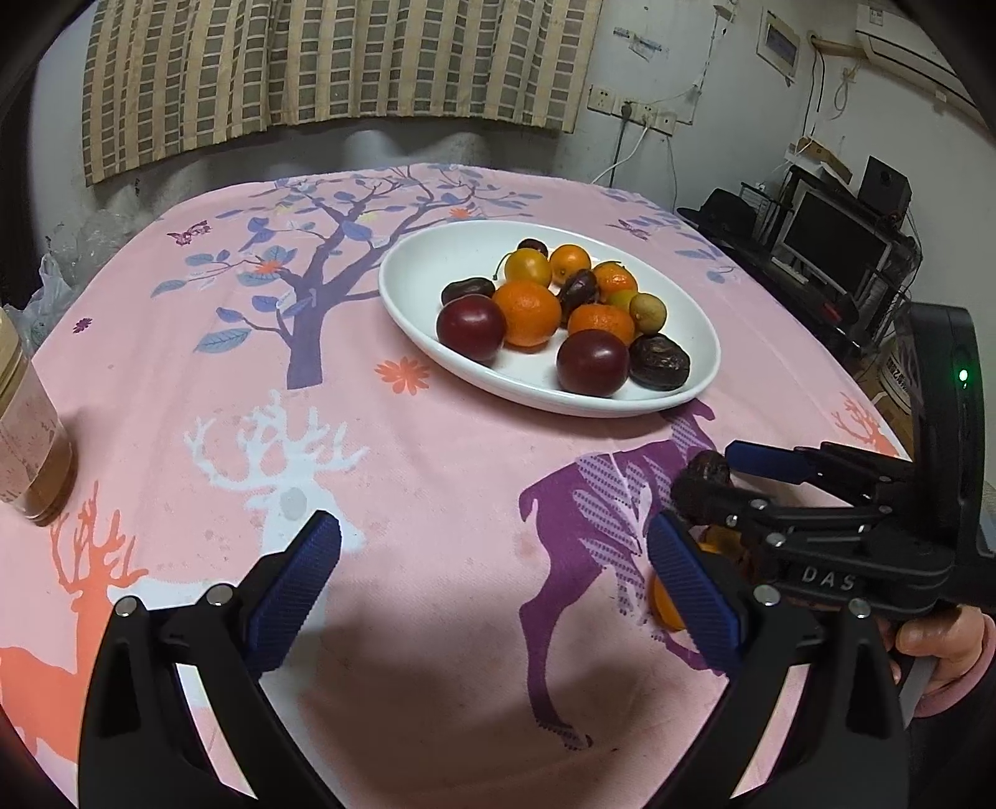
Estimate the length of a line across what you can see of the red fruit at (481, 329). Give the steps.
Physical size ≈ 3.8 cm
Edges: (442, 309), (503, 340)
Size in the image = √((503 − 442)² + (340 − 309)²) = 68 px
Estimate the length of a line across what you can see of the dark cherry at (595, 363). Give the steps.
Physical size ≈ 4.0 cm
Edges: (556, 363), (629, 363)
Size in the image = 629 − 556 = 73 px
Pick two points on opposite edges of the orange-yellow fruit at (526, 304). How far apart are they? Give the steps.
Physical size ≈ 4.3 cm
Edges: (519, 280), (539, 345)
Size in the image = √((539 − 519)² + (345 − 280)²) = 68 px
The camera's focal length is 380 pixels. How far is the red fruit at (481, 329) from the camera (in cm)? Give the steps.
Depth = focal length × physical size ÷ size in the image = 380 × 3.8 ÷ 68 = 21.2 cm
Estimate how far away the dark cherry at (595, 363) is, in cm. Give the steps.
Depth = focal length × physical size ÷ size in the image = 380 × 4.0 ÷ 73 = 20.8 cm
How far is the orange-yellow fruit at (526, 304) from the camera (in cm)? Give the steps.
Depth = focal length × physical size ÷ size in the image = 380 × 4.3 ÷ 68 = 24.0 cm
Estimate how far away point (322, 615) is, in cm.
12.4
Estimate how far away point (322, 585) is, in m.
0.095
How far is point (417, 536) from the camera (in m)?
0.156
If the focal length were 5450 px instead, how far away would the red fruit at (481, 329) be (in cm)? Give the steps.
Depth = focal length × physical size ÷ size in the image = 5450 × 3.8 ÷ 68 = 304.6 cm
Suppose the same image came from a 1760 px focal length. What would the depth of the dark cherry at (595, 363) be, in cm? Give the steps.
Depth = focal length × physical size ÷ size in the image = 1760 × 4.0 ÷ 73 = 96.4 cm
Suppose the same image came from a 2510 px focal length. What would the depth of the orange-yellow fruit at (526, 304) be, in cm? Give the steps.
Depth = focal length × physical size ÷ size in the image = 2510 × 4.3 ÷ 68 = 158.7 cm
